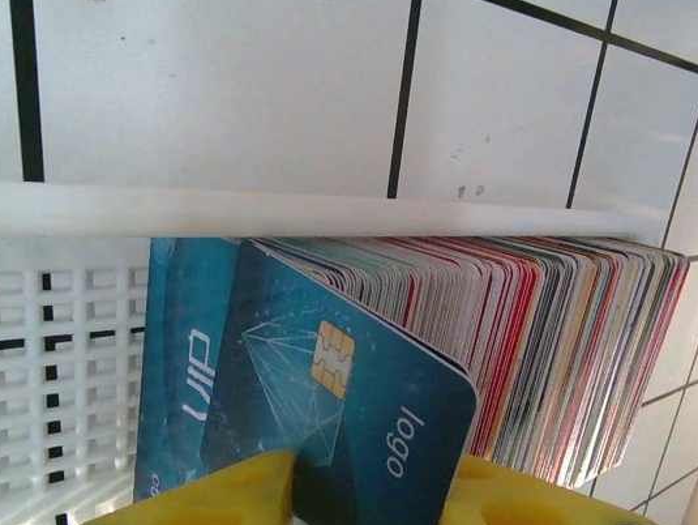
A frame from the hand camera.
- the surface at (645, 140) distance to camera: 0.246m
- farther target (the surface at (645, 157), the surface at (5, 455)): the surface at (645, 157)
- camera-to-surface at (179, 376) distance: 0.114m
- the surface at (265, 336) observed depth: 0.091m
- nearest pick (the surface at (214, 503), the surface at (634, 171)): the surface at (214, 503)
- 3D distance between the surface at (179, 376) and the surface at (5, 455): 0.047m
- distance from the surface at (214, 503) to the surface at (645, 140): 0.254m
